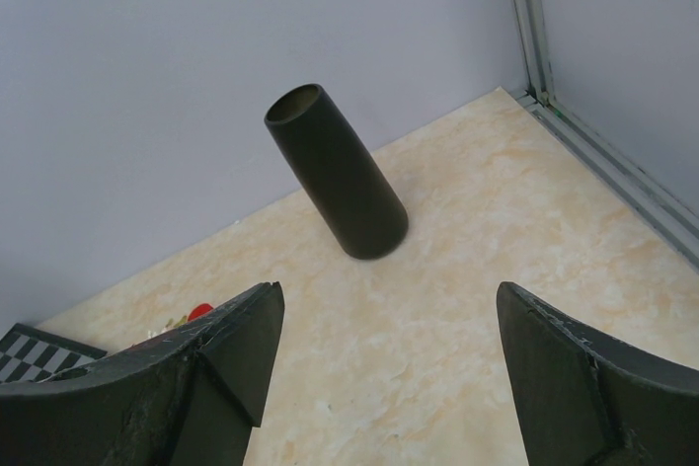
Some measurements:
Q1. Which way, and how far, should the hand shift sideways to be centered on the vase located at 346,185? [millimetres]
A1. About 52 mm left, I think.

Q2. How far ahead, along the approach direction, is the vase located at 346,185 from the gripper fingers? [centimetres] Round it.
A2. 27 cm more.

